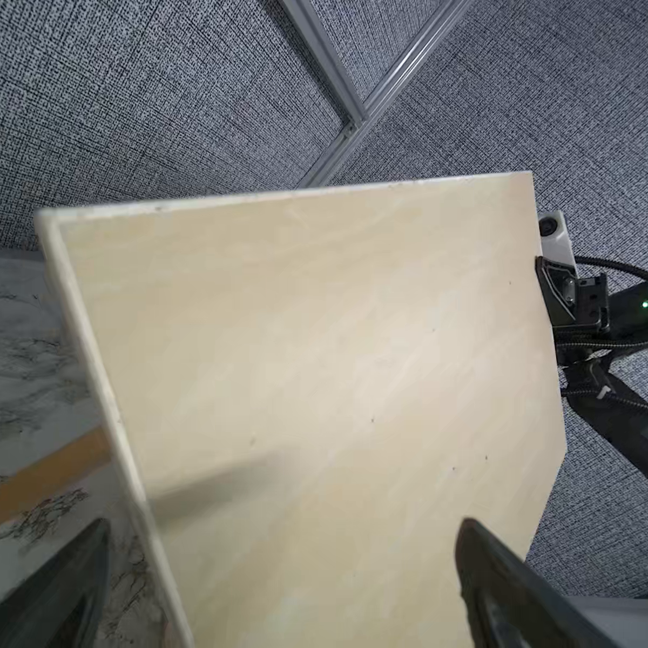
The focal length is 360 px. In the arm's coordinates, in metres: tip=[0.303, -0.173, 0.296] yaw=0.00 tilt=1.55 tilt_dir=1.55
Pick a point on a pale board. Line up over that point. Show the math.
Pale board: pixel (315, 338)
Going straight down, the gripper lands at: (236, 568)
Error right in the picture ~ -0.005 m, after correcting for the viewing angle (in raw pixels, the point is right of the landing spot)
Error up in the picture ~ 0.056 m
Picture right, in the arm's axes = (cos(yaw), sin(yaw)) = (cos(0.00), sin(0.00)) = (1.000, 0.000)
Picture up, in the arm's axes = (-sin(yaw), cos(yaw)) = (0.000, 1.000)
Move = error right * picture right + error up * picture up = -0.005 * (1.000, 0.000) + 0.056 * (0.000, 1.000) = (-0.005, 0.056) m
Target = tip + move = (0.303, -0.173) + (-0.005, 0.056) = (0.298, -0.117) m
Distance to move = sqrt((-0.005)**2 + 0.056**2) = 0.056 m
Lined up to begin with (within 0.02 m)? 0.056 >= 0.02, so no
